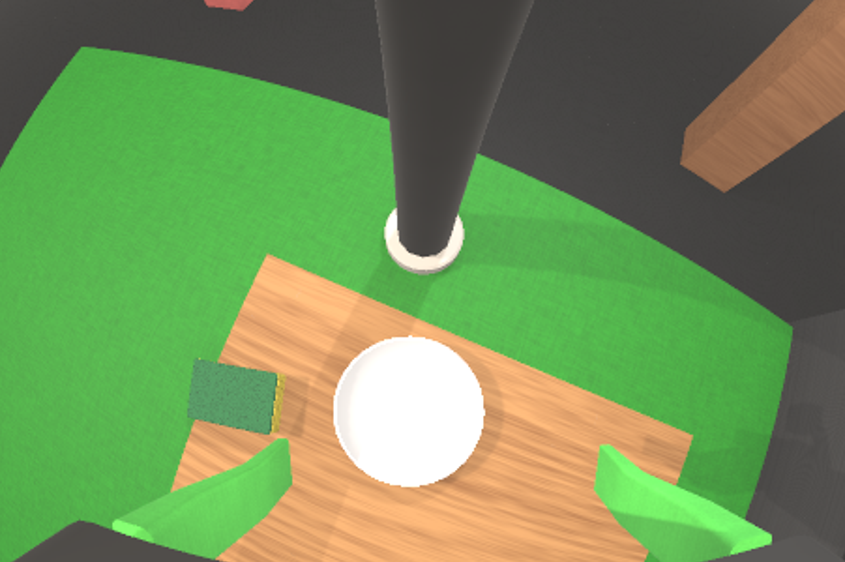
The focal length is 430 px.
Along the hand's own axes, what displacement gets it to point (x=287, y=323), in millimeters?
left by 180, up by 27, forward by 325
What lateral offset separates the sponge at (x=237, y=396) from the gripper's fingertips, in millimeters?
left by 221
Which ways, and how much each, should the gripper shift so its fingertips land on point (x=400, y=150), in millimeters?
left by 28, up by 149, forward by 119
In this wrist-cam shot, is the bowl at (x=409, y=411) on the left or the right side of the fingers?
left
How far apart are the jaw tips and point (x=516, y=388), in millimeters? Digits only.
346
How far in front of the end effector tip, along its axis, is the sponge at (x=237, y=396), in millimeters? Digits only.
267
